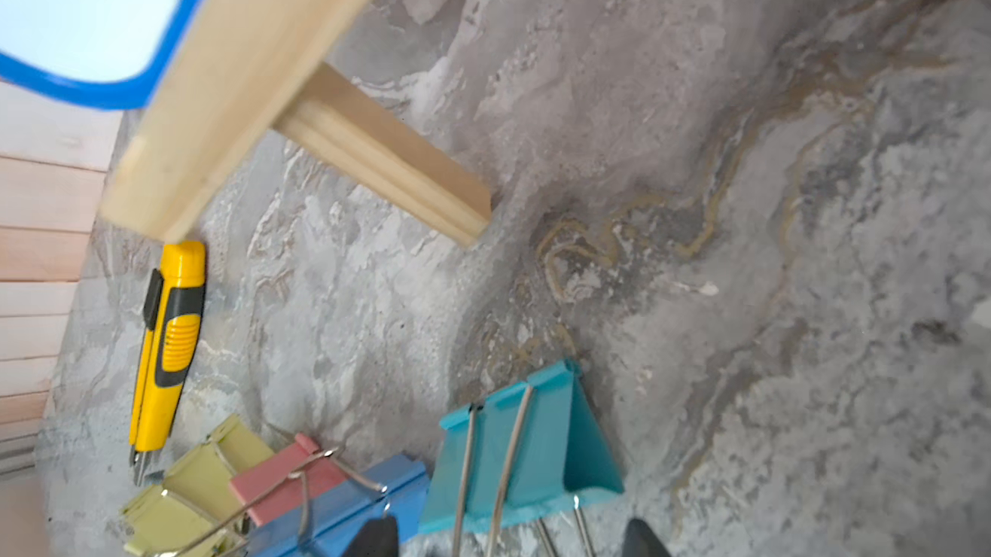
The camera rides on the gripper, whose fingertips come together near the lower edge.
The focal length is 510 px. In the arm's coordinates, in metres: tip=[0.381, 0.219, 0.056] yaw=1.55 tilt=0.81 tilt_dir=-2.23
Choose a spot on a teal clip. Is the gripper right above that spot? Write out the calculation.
Teal clip: pixel (529, 445)
Where the gripper would land: (606, 478)
Offset right in the image ≈ -0.020 m
Offset up in the image ≈ 0.005 m
Image right, in the arm's axes = (cos(yaw), sin(yaw)) = (cos(1.55), sin(1.55)) = (0.021, 1.000)
Image up, in the arm's axes = (-sin(yaw), cos(yaw)) = (-1.000, 0.021)
Move = offset right × image right + offset up × image up = -0.020 × (0.021, 1.000) + 0.005 × (-1.000, 0.021) = (-0.005, -0.020) m
New position = tip + move = (0.381, 0.219) + (-0.005, -0.020) = (0.376, 0.199) m
Length of the move = √((-0.005)² + (-0.020)²) = 0.021 m
Lined up (within 0.02 m)? 0.021 ≥ 0.02, so no
